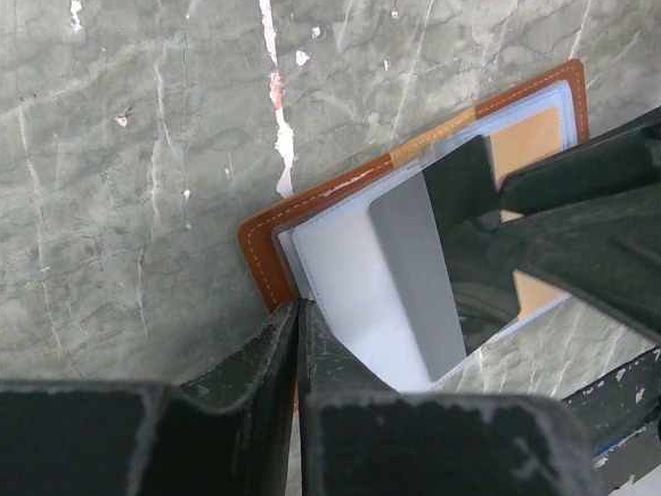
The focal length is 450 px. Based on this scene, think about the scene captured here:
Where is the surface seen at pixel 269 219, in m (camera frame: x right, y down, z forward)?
(-0.019, -0.009, 0.140)

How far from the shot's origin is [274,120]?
13.4 cm

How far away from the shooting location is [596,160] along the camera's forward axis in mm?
154

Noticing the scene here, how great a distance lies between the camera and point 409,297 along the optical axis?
6.50 inches

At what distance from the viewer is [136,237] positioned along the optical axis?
0.405 ft

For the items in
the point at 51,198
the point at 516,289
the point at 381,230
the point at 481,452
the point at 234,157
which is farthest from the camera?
the point at 516,289

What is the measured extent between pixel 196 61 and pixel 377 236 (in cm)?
7.7

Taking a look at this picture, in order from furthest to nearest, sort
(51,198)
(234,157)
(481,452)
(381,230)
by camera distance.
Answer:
(381,230) → (234,157) → (51,198) → (481,452)

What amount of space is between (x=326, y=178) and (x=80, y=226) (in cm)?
7.5

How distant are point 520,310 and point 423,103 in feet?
0.341

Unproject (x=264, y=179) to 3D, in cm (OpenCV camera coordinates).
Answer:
(-2.0, -2.1, 13.7)

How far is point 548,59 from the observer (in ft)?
0.598

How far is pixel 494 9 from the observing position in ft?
0.532

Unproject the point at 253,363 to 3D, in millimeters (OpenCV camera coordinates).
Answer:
(-16, 23, 90)

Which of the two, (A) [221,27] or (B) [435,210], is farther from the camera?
(B) [435,210]

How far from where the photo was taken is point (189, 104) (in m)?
0.121

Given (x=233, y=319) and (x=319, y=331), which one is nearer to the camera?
(x=319, y=331)

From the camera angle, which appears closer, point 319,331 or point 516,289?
point 319,331

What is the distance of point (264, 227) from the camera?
5.49 inches

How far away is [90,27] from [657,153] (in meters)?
0.170

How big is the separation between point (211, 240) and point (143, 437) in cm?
10.7

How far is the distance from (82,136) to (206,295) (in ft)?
0.186

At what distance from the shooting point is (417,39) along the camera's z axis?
0.493 ft
